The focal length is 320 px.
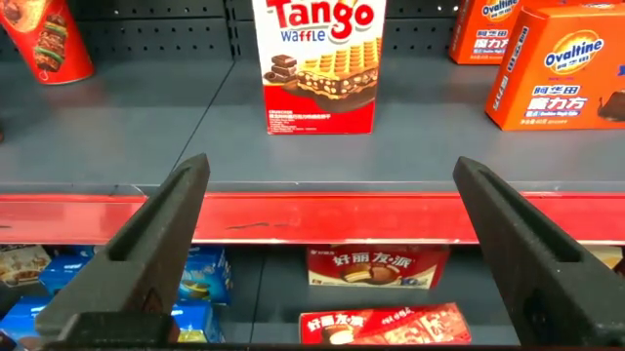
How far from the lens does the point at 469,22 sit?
40.8 centimetres

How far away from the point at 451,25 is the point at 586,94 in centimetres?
23.0

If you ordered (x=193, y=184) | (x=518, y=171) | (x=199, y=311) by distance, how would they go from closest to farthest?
(x=193, y=184) → (x=518, y=171) → (x=199, y=311)

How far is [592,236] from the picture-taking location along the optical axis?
23.8cm

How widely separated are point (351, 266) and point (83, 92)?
507 millimetres

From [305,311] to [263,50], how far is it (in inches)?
19.86

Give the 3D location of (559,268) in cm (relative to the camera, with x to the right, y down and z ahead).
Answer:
(5.7, 2.1, 7.3)

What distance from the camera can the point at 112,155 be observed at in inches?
11.34

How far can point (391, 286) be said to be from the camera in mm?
638

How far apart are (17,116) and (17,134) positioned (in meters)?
0.04

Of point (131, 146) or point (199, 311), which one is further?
point (199, 311)

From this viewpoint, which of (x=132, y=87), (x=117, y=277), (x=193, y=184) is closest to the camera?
(x=117, y=277)

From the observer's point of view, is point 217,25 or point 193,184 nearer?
point 193,184

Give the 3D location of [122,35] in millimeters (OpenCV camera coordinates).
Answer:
(-280, -209, 458)

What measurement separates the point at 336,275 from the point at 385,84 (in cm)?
39.2

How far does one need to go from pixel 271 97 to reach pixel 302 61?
0.139ft

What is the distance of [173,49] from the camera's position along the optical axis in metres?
0.47

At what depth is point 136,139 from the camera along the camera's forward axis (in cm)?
30.8

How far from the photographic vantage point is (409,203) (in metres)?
0.24

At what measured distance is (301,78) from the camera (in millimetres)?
263

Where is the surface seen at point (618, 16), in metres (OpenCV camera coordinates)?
(0.227, -0.120, 0.232)

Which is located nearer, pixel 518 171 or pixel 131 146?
pixel 518 171

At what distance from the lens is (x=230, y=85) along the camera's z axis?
1.309ft
